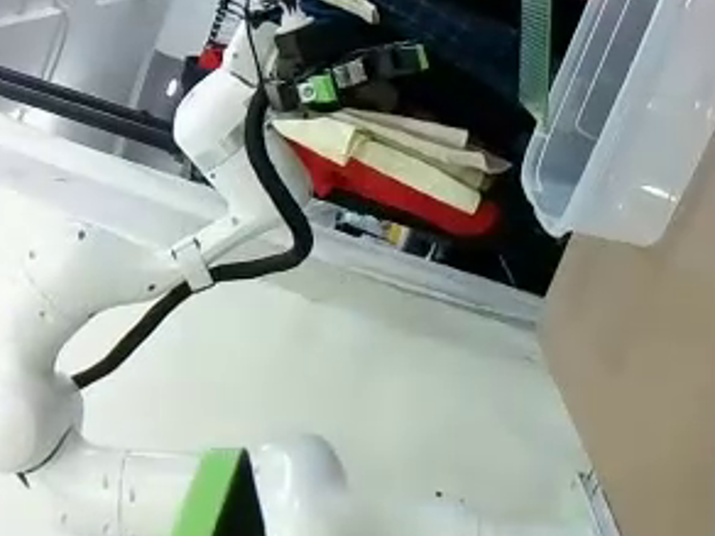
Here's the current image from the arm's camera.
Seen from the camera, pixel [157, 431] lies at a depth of 214.7 cm.
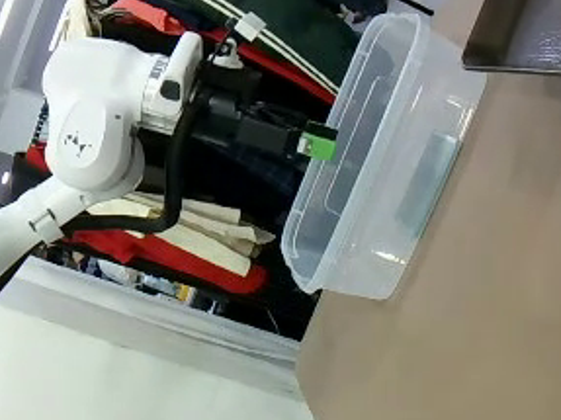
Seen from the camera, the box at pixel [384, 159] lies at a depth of 71.8 cm.
